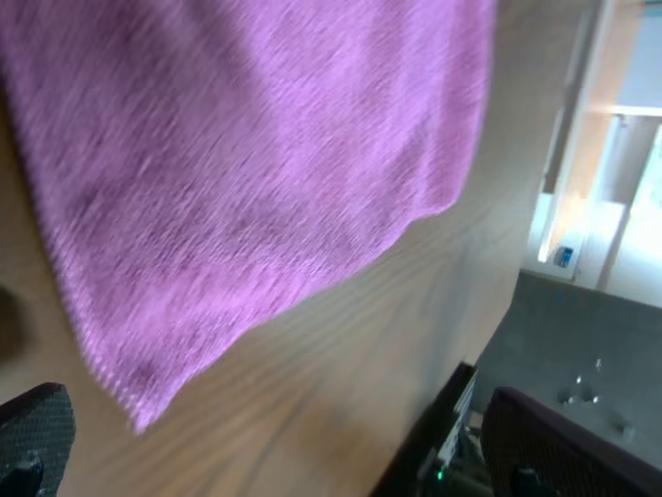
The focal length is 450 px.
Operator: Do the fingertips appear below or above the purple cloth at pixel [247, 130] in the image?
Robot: Below
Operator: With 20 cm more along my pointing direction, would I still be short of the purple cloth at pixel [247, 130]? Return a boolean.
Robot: False
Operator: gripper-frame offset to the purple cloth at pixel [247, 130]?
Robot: Left: 0.8 cm, then up: 4.3 cm, then forward: 7.7 cm
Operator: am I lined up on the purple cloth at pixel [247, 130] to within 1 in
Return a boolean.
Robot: False
